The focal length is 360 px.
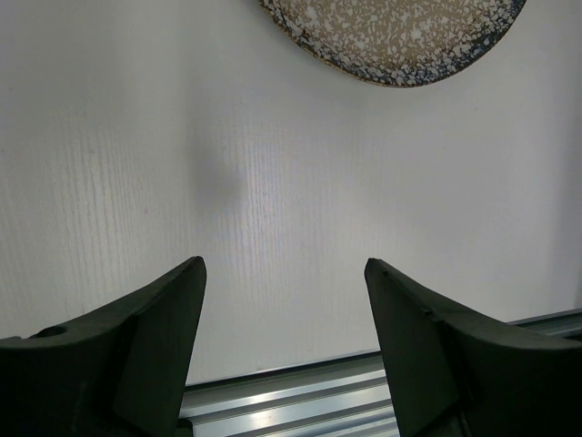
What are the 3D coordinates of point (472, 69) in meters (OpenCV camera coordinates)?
(0.160, -0.135, 0.313)

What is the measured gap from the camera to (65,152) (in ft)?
0.770

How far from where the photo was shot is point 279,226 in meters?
0.292

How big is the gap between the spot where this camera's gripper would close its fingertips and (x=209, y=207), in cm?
14.1

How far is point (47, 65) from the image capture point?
0.221 meters

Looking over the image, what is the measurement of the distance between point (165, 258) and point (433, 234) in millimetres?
244

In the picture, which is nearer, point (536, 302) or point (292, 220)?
point (292, 220)

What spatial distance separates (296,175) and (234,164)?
0.168 ft

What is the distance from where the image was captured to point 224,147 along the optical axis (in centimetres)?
26.5

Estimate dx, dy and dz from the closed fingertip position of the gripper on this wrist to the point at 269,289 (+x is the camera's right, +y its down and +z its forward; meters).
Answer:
(-0.017, 0.038, 0.154)

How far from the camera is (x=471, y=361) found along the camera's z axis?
6.5 centimetres

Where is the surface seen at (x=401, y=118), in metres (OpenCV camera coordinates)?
(0.094, -0.088, 0.303)

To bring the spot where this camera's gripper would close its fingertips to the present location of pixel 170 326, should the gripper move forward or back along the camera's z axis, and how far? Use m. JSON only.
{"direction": "back", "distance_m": 0.045}

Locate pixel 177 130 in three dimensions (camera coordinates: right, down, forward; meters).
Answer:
(-0.082, -0.065, 0.253)

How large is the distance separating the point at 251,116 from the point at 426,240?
0.662 ft

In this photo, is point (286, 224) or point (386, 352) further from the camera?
point (286, 224)

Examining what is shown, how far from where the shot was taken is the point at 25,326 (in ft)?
0.825

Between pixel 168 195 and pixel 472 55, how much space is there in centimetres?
26.8

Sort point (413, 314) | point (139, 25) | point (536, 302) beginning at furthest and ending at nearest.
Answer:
point (536, 302) → point (139, 25) → point (413, 314)

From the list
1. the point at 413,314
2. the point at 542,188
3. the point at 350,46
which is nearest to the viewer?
the point at 413,314

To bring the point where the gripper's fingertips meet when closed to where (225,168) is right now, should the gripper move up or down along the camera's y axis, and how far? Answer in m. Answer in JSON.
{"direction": "up", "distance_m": 0.059}

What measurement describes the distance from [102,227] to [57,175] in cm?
4.4

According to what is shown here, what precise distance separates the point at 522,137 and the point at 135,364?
39.2 cm

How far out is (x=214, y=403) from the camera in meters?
0.309

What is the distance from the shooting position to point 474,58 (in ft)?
0.944

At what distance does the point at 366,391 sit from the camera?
36.1 cm

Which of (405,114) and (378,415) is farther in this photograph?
(378,415)
